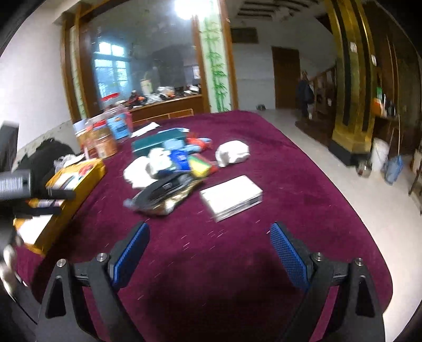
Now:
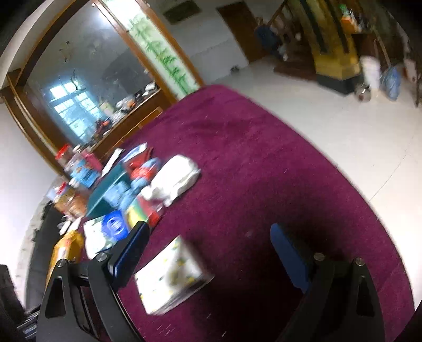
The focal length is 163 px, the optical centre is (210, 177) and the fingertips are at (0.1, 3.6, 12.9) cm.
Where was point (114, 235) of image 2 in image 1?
[180, 163]
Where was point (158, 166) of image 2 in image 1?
[211, 144]
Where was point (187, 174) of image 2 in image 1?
[244, 152]
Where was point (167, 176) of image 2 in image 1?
[232, 148]
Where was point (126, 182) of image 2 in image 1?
[184, 142]
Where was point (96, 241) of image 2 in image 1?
[161, 162]
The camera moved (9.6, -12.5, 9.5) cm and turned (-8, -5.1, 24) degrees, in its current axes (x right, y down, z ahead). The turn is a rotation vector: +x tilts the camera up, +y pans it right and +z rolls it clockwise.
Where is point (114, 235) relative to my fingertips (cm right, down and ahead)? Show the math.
In image 1: (180, 163)
Lens distortion: too large to triangulate
Estimated depth ≈ 19.9 cm
Right of the camera ≈ -14.1 cm
Down from the camera ≈ 8.7 cm
From the fingertips = (right, down, depth) − fingertips = (-14.1, 8.7, 19.9) − (0.1, 3.6, 12.9) = (-14.2, 5.1, 7.0) cm
Between the fingers? no
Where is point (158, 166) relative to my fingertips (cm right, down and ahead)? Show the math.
In image 1: (211, 144)
Lens distortion: small
With the camera's turn undone = (211, 144) rotated by (8, 5.1, -24) degrees = (207, 120)
Shift in x = 207 − 158 = 49 px
Pixels from centre = 207 − 210 = -3 px
Depth = (focal length × move right − pixels from centre × move ahead) ÷ shift = (163 × 9.6 − (-3) × 9.5) ÷ 49 = (1564.8 − (-28.5)) ÷ 49 = 1593.3 ÷ 49 = 32.5 cm
Right of the camera ≈ -10.7 cm
Down from the camera ≈ -2.2 cm
From the fingertips = (right, down, depth) − fingertips = (-10.7, -2.2, 32.5) − (0.1, 3.6, 12.9) = (-10.8, -5.8, 19.6) cm
Between the fingers? no
